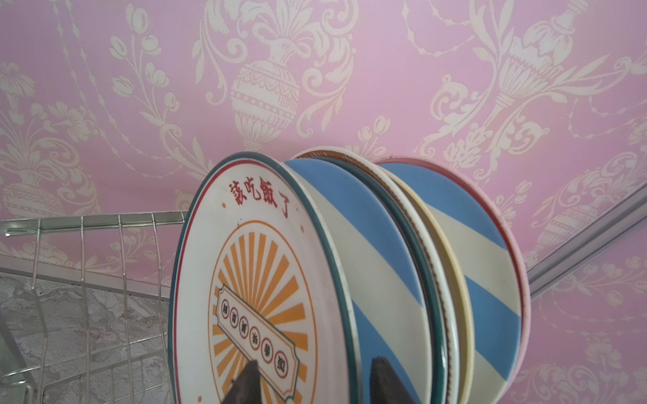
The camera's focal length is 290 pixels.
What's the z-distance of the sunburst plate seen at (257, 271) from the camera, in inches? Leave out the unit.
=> 6.7
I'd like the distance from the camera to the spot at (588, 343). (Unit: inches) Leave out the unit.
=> 20.1
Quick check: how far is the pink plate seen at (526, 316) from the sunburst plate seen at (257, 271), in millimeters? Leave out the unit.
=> 160
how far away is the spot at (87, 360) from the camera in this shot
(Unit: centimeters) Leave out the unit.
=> 39.2
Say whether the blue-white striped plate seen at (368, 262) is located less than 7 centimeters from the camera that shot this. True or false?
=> false
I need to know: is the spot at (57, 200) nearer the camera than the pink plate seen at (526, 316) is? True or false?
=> false
